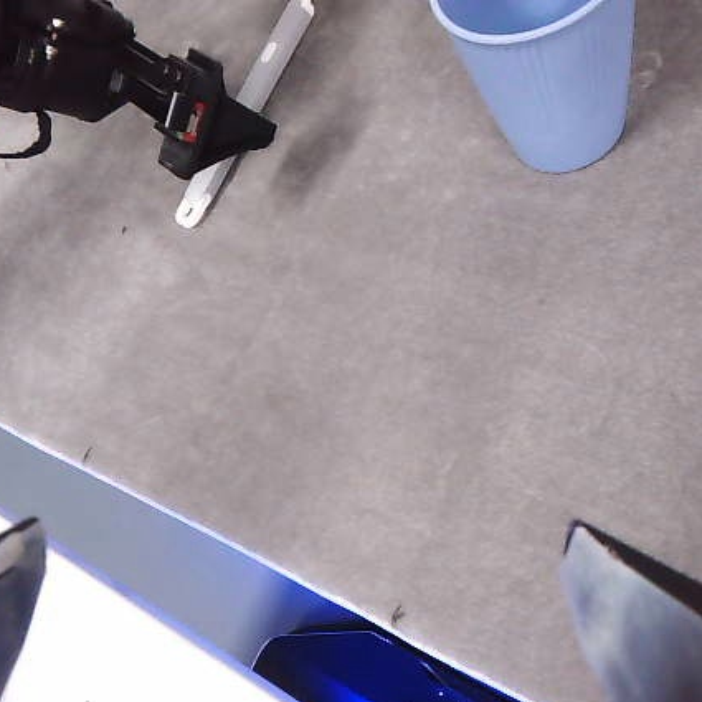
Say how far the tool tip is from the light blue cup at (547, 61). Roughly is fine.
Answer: 24 centimeters
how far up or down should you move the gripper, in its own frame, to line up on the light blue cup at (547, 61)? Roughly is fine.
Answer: up: 9 centimeters
